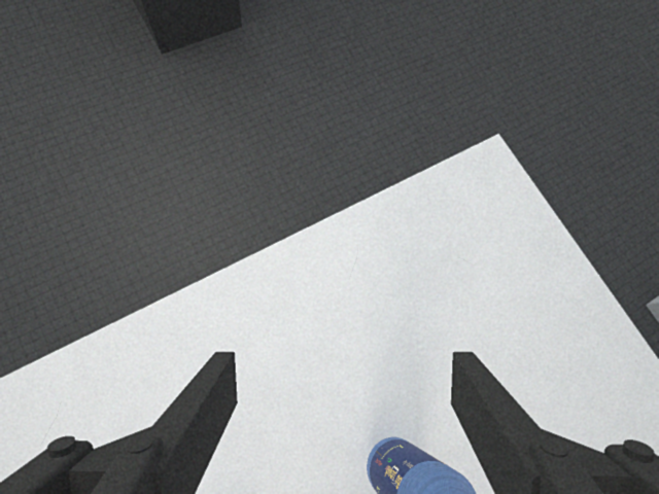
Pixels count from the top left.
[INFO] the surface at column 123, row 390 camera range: 1.3 ft
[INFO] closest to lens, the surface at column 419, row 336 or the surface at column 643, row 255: the surface at column 419, row 336
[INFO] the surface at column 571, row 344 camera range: 1.6 ft
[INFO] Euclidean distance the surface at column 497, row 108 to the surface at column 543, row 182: 1.0 ft
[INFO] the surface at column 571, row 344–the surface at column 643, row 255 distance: 3.8 ft
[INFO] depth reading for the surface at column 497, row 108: 4.7 ft
